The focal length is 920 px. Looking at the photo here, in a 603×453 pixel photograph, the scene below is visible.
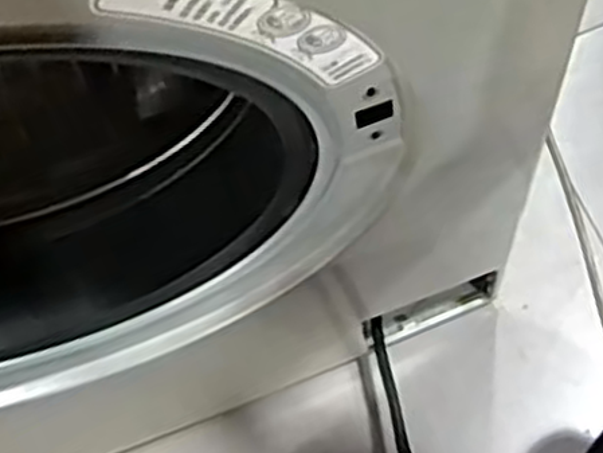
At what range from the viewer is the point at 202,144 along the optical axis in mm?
626

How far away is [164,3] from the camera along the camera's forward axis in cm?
31.5

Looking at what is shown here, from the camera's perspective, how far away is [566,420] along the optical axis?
81.0 centimetres

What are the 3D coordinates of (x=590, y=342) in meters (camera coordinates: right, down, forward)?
(0.276, 0.110, 0.837)

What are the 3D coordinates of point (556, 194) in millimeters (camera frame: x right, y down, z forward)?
(258, -31, 890)

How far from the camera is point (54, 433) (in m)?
0.881

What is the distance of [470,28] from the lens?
0.376 meters

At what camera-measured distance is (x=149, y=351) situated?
2.030 ft

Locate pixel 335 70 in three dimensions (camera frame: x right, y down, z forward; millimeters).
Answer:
(17, -65, 388)

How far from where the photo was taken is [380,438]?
83.8 centimetres

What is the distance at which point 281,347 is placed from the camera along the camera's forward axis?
2.859 feet

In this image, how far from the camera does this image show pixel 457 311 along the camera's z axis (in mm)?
855
